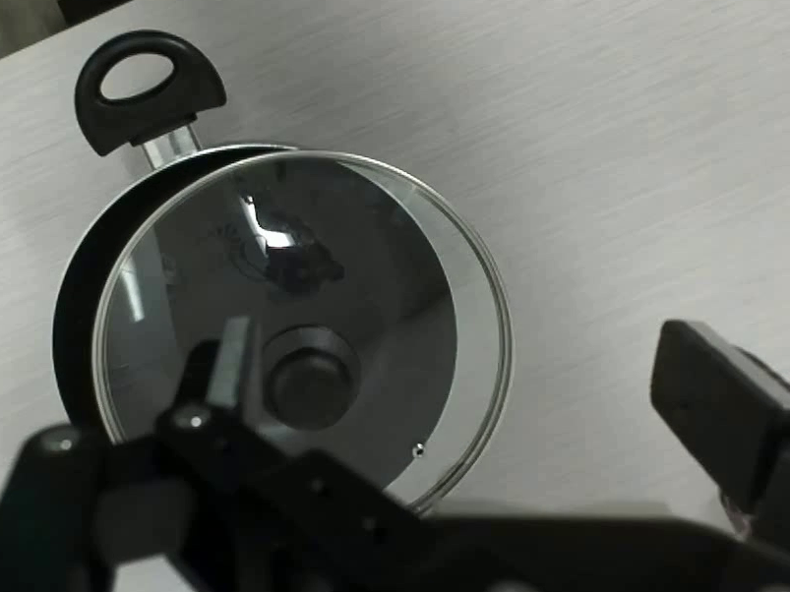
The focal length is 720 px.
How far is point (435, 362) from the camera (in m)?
0.420
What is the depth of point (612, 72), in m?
0.519
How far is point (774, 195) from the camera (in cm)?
54.7
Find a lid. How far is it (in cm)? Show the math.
Position in the image: (311, 244)
Edges: (112, 269), (510, 359)
Size in the image = √((510 − 112)² + (359 − 269)²) = 408 px
Physical size ≈ 23.3 cm
Distance = focal length × physical size / size in the image = 720 × 23.3 / 408 = 41.1 cm
